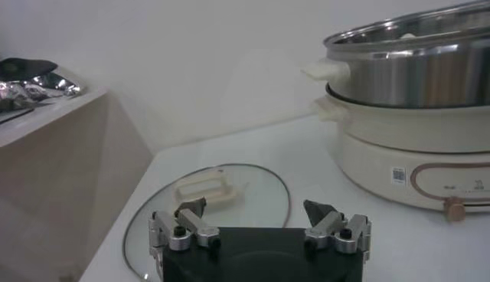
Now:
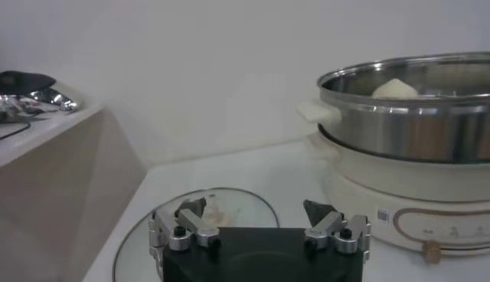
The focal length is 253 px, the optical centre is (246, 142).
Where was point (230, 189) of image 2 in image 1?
[238, 165]
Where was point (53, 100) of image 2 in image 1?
[57, 86]
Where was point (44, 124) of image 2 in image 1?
[48, 108]
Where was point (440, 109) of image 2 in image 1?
[461, 44]
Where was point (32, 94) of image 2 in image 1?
[35, 79]
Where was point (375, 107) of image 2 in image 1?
[388, 54]
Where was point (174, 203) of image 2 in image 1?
[182, 181]
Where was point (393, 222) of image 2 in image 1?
[411, 181]
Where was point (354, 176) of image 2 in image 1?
[366, 136]
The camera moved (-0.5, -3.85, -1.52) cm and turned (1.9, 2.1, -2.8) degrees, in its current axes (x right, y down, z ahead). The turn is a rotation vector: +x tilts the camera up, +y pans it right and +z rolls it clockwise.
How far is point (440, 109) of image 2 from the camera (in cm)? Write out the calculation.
Same point in image 1: (461, 44)
Lens distortion: small
Corrected for the turn = (461, 44) rotated by (-1.9, -2.1, 2.8) degrees = (447, 66)
Disparity in y = 66 - 109 = -43 px
Pixels from centre = 66 - 142 = -76 px
Depth = (focal length * move down - pixels from centre * move ahead) / disparity = (253 * (-3.85) - (-76) * (-1.52)) / (-43) = (-974.05 - 115.52) / (-43) = -1089.57 / (-43) = 25.3 cm
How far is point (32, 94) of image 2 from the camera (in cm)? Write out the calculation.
Same point in image 1: (35, 79)
Lens distortion: small
Corrected for the turn = (35, 79) rotated by (-1.9, -2.1, 2.8) degrees = (24, 75)
Disparity in y = 75 - 94 = -19 px
Pixels from centre = 75 - 142 = -67 px
Depth = (focal length * move down - pixels from centre * move ahead) / disparity = (253 * (-3.85) - (-67) * (-1.52)) / (-19) = (-974.05 - 101.84) / (-19) = -1075.89 / (-19) = 56.6 cm
